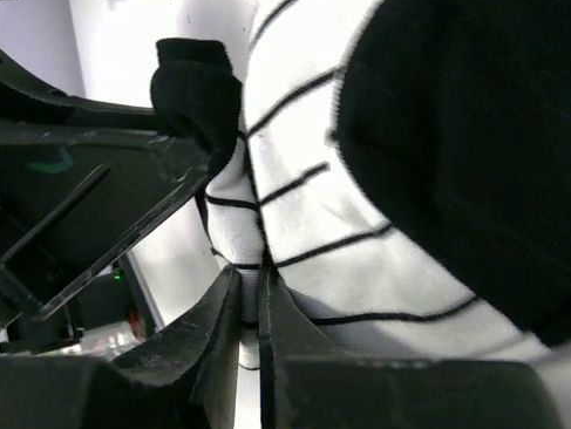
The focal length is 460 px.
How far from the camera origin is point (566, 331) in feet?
0.226

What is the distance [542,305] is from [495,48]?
39mm

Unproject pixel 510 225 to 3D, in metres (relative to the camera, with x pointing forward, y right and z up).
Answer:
(0.072, 0.035, -0.002)

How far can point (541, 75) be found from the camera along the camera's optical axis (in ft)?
0.205

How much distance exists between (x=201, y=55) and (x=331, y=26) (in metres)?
0.051

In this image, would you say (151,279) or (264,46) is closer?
(264,46)

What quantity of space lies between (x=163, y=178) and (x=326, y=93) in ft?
0.199

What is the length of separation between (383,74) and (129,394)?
0.069 m

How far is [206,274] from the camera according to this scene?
25.0 cm

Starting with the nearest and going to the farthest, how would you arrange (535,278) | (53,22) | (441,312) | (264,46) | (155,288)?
(535,278), (441,312), (264,46), (155,288), (53,22)

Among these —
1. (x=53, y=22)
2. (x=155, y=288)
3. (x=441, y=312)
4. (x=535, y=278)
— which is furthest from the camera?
(x=53, y=22)

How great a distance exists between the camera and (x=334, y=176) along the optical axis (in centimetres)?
10.6

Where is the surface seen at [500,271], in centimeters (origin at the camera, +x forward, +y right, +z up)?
(7.6, 3.5, -0.9)

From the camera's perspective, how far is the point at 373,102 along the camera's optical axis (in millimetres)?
89

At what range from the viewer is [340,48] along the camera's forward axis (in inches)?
3.79

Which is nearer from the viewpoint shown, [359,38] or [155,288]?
[359,38]

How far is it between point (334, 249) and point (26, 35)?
69.4cm

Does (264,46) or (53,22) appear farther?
(53,22)

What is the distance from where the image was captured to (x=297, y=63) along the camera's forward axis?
11.0cm

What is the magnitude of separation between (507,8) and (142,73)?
26.3 centimetres

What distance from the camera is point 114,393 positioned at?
0.042 m

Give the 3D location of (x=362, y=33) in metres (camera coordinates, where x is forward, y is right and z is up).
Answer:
(0.088, 0.015, 0.034)

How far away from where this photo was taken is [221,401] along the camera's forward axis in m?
0.102
